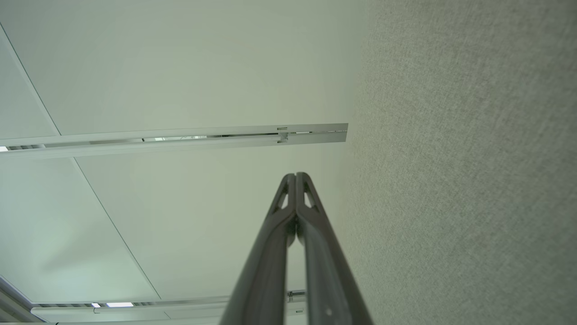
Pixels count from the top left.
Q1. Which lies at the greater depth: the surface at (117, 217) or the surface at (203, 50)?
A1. surface at (117, 217)

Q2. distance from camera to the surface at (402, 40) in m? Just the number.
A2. 0.214

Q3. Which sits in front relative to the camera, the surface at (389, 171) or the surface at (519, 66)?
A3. surface at (519, 66)

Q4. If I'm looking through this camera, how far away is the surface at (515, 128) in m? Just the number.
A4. 0.115

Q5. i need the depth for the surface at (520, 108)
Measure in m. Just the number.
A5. 0.111

